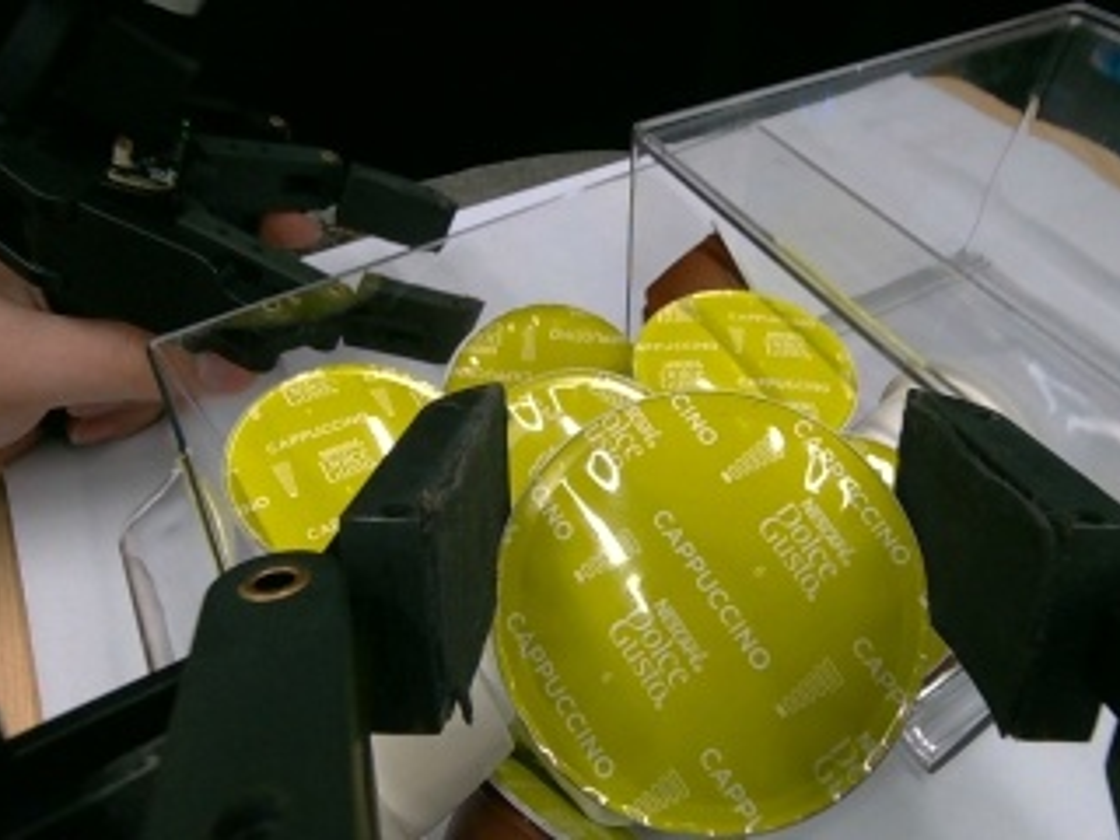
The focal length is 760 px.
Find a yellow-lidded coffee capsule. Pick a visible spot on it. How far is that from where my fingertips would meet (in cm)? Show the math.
Where the fingertips would meet: pixel (699, 463), depth ≈ 11.2 cm
Yellow-lidded coffee capsule: pixel (316, 428), depth ≈ 16.4 cm
Forward = object depth − fingertip depth = 16.4 − 11.2 = 5.2 cm
Right of the fingertips ≈ -7.8 cm
Down from the fingertips ≈ -0.4 cm
Distance = √(forward² + right² + down²) = √(5.2² + (-7.8)² + (-0.4)²) = 9.4 cm
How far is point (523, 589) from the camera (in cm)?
9.1
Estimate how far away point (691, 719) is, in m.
0.086
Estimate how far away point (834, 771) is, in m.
0.086
